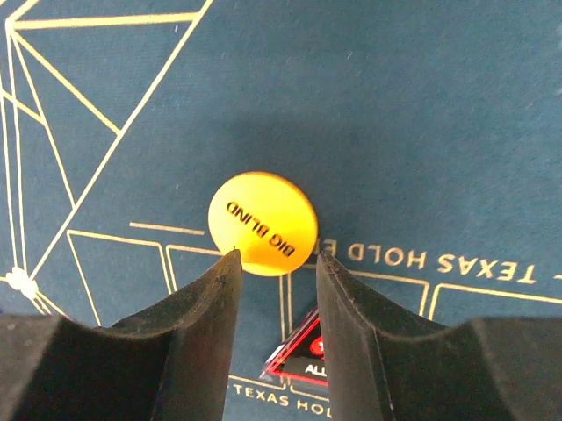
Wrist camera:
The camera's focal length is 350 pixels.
Check if point column 363, row 32 is closer to camera than point column 404, row 381.
=> no
dist point column 229, row 188 to point column 404, row 381, in metres? Leave out the unit.
=> 0.106
Depth ordering question: point column 380, row 272 in front of point column 259, row 35 relative to the camera?
=> no
How much distance separates the camera from point column 229, row 188, in metres? Leave out the unit.
=> 0.143
How far would I have to move to get from point column 428, row 122 to point column 21, row 239 in a straight line, in metres? Leave out the unit.
=> 0.225
Determine whether point column 428, row 122 is positioned at a distance of less than 0.3 m from the camera.
=> yes
